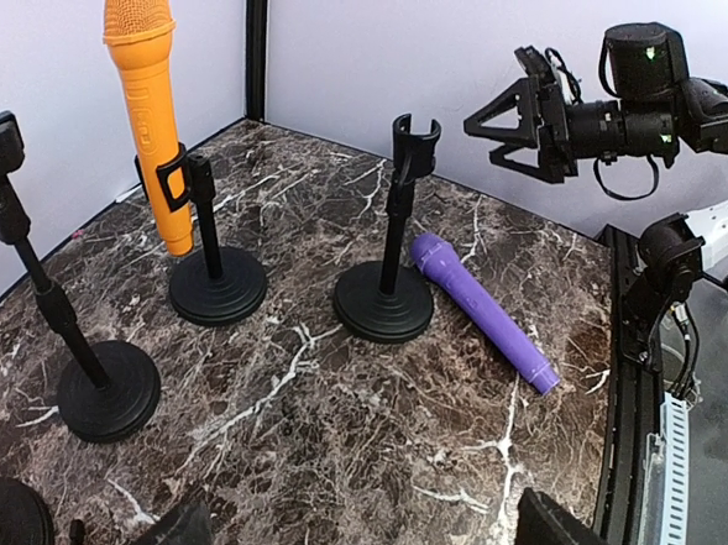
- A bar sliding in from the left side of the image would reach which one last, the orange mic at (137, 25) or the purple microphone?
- the purple microphone
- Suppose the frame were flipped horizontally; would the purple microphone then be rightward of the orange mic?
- no
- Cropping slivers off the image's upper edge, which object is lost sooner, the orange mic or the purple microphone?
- the orange mic
